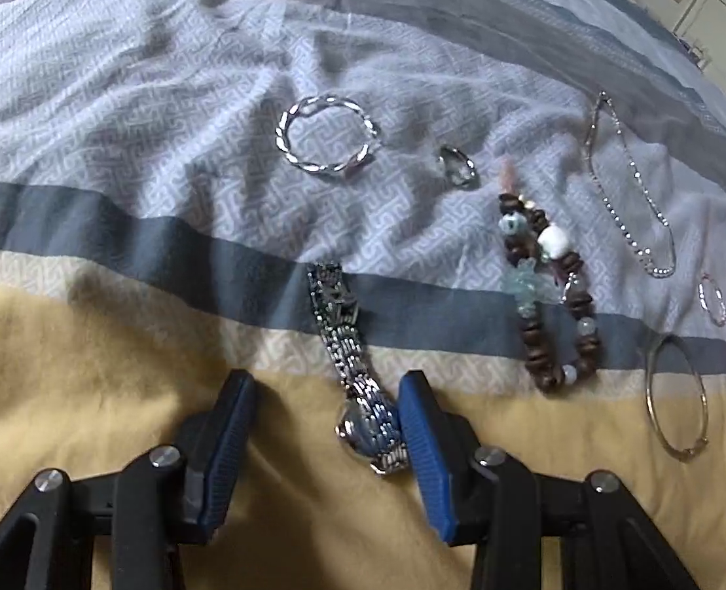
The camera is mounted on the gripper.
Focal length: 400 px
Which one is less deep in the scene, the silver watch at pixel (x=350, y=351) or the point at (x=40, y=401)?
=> point at (x=40, y=401)
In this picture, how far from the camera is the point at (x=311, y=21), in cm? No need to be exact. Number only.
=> 19
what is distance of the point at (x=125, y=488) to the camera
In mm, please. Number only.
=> 61
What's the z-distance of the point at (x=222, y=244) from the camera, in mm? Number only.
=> 118
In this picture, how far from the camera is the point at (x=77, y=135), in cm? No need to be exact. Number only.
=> 11
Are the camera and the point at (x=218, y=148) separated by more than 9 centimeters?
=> Yes.
